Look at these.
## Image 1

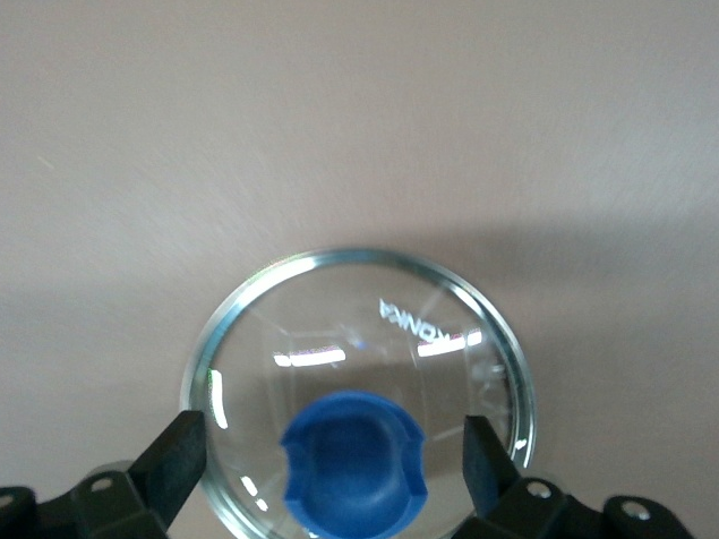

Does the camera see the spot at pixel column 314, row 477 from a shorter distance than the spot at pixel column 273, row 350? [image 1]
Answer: yep
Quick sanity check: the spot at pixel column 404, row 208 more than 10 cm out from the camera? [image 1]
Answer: yep
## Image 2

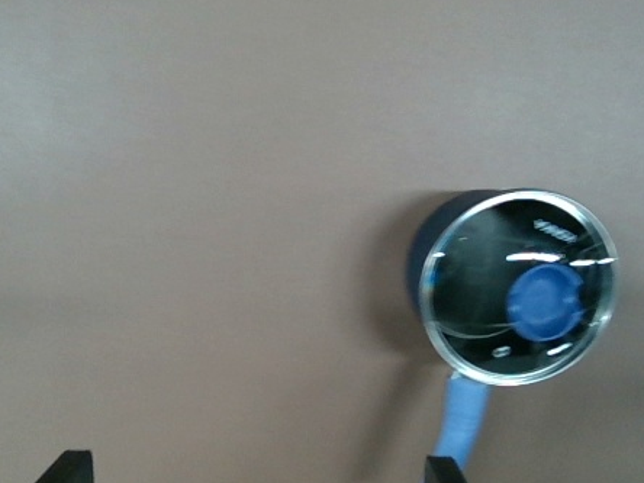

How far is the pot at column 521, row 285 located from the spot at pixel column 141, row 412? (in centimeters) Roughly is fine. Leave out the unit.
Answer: 39
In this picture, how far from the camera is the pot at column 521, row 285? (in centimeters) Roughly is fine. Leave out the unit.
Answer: 44
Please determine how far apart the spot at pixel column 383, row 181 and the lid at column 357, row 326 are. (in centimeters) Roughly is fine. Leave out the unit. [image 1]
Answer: 7
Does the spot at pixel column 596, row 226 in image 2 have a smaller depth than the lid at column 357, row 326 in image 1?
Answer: nope
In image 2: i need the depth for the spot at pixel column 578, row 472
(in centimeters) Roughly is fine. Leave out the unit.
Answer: 62
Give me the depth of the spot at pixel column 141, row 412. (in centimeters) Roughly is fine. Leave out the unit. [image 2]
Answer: 56
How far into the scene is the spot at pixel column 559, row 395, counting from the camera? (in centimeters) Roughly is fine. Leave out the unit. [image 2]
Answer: 60
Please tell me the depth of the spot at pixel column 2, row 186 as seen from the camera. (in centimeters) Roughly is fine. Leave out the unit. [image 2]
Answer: 51
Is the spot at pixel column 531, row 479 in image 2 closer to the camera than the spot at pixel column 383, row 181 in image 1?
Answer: nope
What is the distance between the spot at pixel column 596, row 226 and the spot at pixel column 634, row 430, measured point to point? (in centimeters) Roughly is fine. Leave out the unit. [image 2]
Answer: 28
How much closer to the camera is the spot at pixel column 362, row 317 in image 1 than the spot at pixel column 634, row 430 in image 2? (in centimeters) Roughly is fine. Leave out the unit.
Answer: 40
